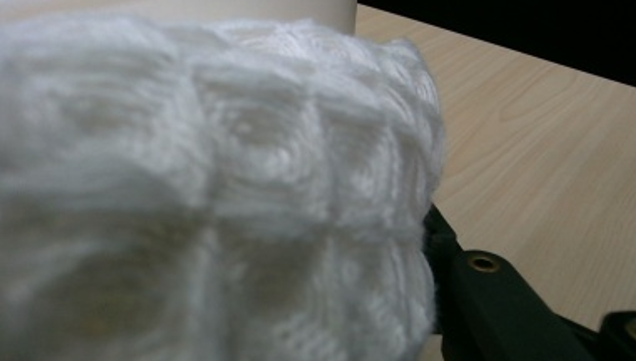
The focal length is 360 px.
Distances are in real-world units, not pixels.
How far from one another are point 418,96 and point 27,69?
68 millimetres

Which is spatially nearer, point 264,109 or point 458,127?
point 264,109

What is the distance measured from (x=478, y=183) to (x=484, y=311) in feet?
0.605

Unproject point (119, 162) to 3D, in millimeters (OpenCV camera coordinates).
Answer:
(-26, -2, 47)

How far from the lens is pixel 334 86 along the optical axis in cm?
6.5

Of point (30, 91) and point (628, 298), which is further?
point (628, 298)

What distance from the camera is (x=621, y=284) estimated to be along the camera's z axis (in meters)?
0.178

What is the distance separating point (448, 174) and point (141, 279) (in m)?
0.222

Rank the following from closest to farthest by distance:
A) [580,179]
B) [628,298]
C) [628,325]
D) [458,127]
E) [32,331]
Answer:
[32,331] < [628,325] < [628,298] < [580,179] < [458,127]

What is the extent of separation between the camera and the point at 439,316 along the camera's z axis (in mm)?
83

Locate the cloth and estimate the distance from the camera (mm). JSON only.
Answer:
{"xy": [199, 199], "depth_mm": 50}

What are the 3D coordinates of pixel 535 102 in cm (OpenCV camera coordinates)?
(18.2, -6.5, 29.8)

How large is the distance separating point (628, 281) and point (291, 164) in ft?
0.691

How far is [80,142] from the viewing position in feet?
0.153

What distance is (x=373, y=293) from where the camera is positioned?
0.062 m

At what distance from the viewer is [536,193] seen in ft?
0.740

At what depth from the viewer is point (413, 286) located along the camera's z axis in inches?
2.72

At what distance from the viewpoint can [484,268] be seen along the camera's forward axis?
0.260ft
